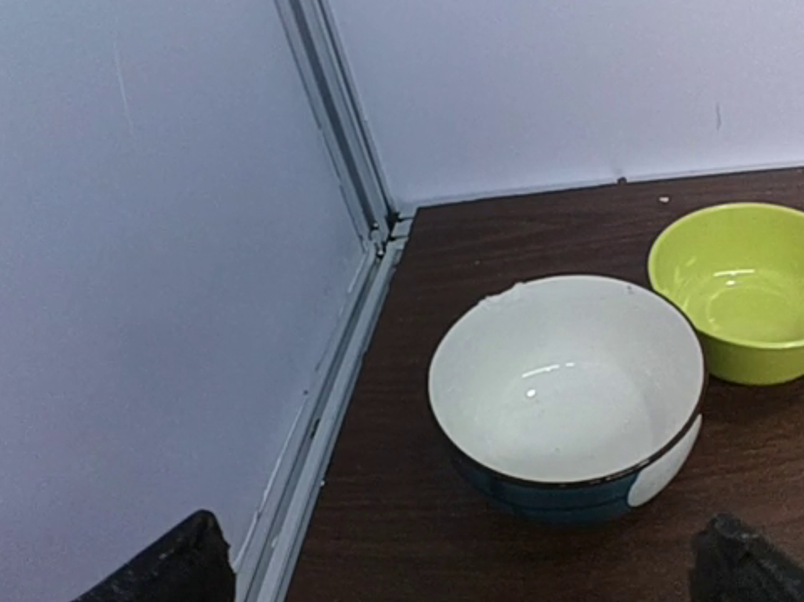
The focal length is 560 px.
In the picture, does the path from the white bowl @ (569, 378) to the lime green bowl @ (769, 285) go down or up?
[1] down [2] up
2
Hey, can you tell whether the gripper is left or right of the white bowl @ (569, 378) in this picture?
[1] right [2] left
2
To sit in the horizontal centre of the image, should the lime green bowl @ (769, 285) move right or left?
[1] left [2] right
1
